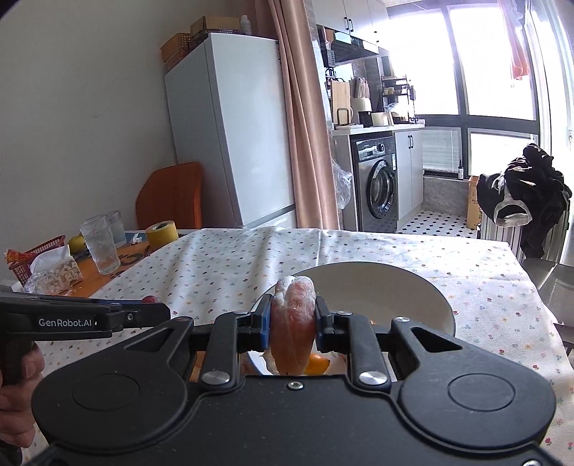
Check: pixel (401,279) nearer than 5 in to camera? -> Nope.
Compute the depth of pixel (320,169) in camera coordinates. No need to be exact. -> 52 in.
Say the depth of pixel (424,126). No need to be exact. -> 91 in.
At what distance from the camera does pixel (249,38) appear? No need to be exact. -> 37 in.
depth from camera for pixel (140,340)
No need to be exact. -> 3 in.
